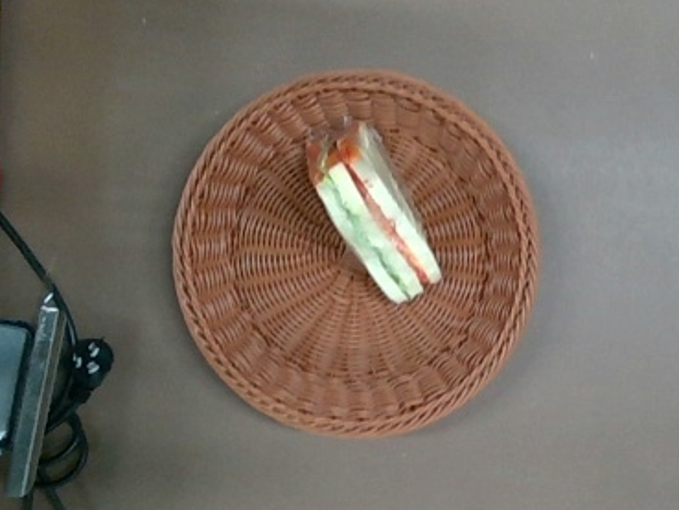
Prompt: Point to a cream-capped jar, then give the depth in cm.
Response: I can't tell, because I don't see any cream-capped jar.

Prompt: How far is the surface at (650,159) from where the picture was taken? Roughly is fine.
Response: ~61 cm

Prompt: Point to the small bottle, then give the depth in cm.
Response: I can't tell, because I don't see any small bottle.

Prompt: How far apart, point to point, are the surface at (32,402) and the surface at (580,45)? Roughly is fine.
Response: ~54 cm

Prompt: Find the basket. Give the pixel, then the depth in cm.
Response: (280,332), 62 cm

